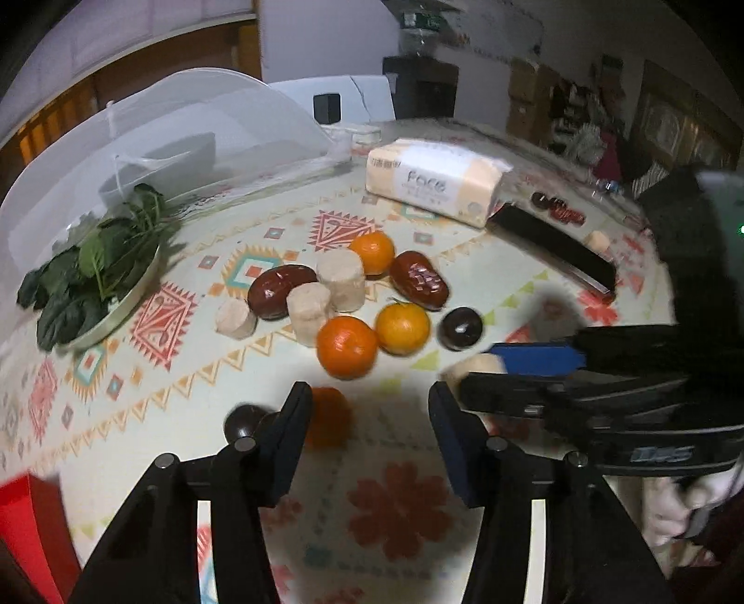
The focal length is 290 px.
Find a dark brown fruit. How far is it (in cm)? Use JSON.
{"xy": [461, 330], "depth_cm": 16.7}
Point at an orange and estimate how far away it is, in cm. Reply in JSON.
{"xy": [347, 343], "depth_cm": 14.9}
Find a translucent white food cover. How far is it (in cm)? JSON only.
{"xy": [197, 135], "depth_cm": 28.4}
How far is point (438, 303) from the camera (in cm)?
18.9
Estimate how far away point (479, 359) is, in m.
0.135
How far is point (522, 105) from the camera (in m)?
1.681
